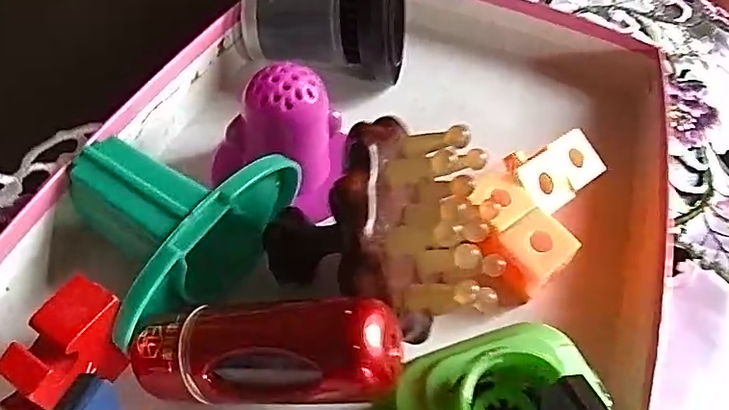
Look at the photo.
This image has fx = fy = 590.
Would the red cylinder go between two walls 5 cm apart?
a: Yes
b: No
a
